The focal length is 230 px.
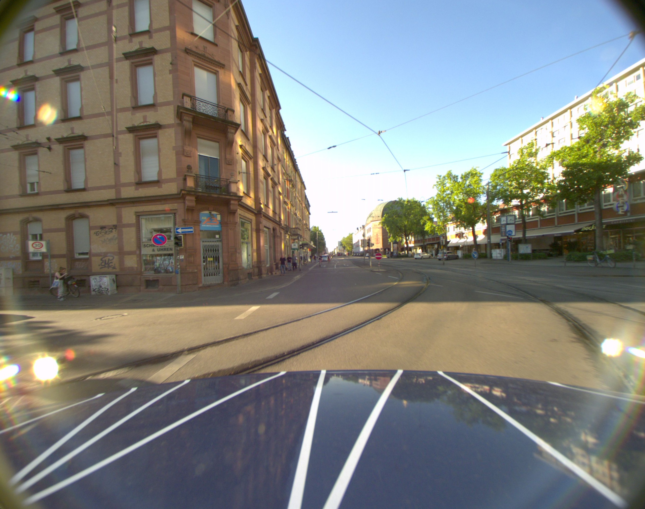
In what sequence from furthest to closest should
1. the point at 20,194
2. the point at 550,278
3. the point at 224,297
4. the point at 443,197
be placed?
the point at 443,197
the point at 20,194
the point at 550,278
the point at 224,297

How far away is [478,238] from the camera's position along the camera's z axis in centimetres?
4291

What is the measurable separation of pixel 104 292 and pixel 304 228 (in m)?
35.5

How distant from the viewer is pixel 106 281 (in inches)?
453

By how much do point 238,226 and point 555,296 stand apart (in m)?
14.2

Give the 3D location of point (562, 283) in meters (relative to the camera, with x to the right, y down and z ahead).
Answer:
(11.11, 1.21, 10.53)

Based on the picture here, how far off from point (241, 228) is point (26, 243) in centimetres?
1193

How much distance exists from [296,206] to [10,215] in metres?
27.7

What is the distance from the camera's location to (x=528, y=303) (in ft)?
23.2

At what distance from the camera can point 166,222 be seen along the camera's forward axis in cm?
1201

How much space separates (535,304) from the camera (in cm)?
693

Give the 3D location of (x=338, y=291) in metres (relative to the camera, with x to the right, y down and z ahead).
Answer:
(0.70, 1.67, 10.96)

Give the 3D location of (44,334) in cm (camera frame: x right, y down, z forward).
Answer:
(-746, 207, 605)

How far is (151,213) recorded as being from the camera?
11.5 metres

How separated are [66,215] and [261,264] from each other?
10681 millimetres

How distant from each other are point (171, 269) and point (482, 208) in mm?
42508

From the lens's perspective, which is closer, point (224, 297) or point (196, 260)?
point (224, 297)

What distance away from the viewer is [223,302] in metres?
9.30

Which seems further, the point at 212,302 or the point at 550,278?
the point at 550,278

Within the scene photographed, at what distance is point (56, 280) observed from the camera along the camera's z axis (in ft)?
35.8

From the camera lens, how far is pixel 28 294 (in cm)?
1284

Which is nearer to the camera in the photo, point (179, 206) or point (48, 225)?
point (179, 206)

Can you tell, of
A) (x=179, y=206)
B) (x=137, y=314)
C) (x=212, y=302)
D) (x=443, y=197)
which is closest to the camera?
(x=137, y=314)
